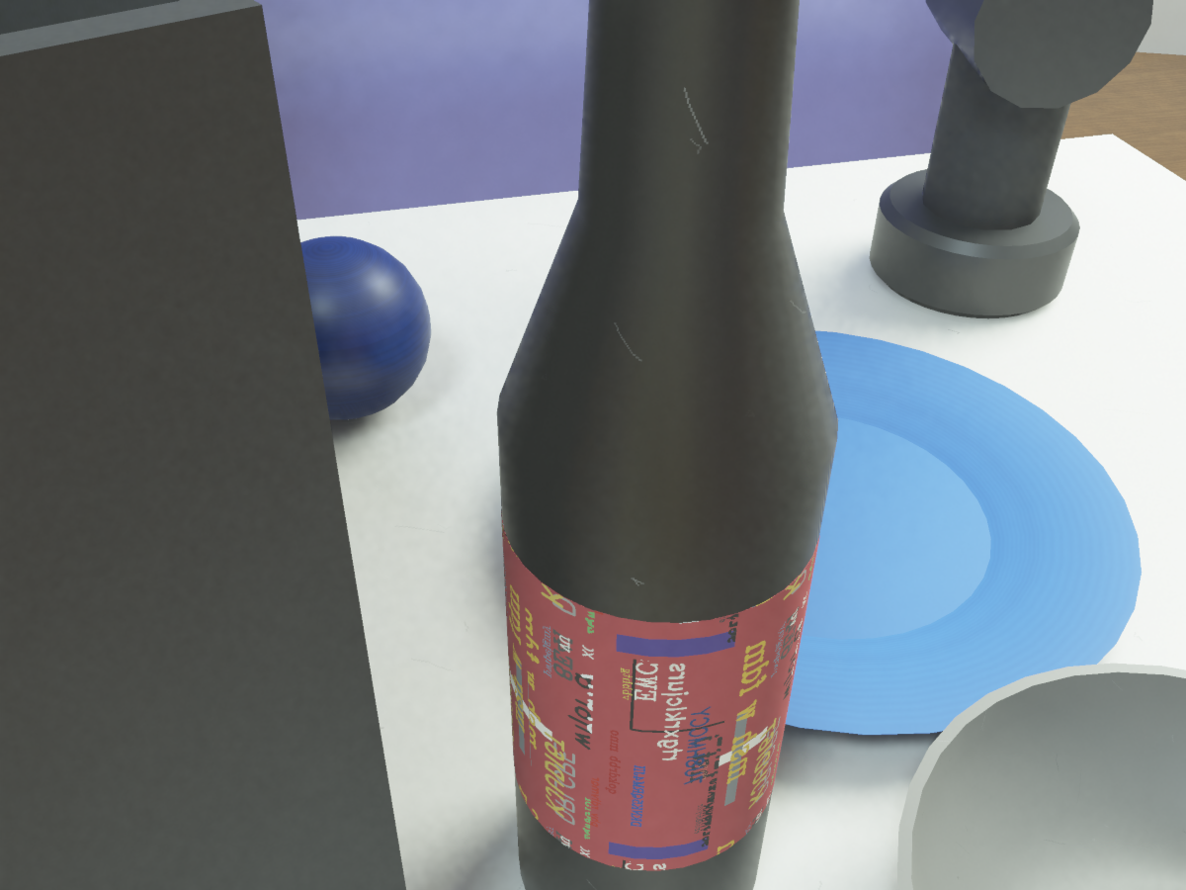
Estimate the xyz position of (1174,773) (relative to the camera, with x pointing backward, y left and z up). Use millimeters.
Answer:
(-289, -149, -84)

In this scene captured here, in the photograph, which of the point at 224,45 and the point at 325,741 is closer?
the point at 224,45

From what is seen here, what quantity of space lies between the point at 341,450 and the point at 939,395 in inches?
8.76

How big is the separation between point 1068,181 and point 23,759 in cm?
58.8

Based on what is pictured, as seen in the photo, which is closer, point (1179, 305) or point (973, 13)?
point (973, 13)

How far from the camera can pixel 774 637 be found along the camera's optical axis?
0.668ft

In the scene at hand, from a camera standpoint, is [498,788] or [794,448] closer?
[794,448]

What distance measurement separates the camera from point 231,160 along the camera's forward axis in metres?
0.120

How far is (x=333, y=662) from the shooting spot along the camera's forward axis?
170mm

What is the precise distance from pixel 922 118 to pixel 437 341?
431 mm

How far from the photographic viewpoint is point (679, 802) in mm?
222

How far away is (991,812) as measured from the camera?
27.9 centimetres

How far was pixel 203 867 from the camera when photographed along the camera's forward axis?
174 mm

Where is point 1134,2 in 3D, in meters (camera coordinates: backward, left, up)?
(-0.410, -0.197, 0.161)

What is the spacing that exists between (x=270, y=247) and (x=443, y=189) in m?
0.577

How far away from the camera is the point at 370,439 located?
1.364 feet

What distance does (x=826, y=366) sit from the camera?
43.7 centimetres
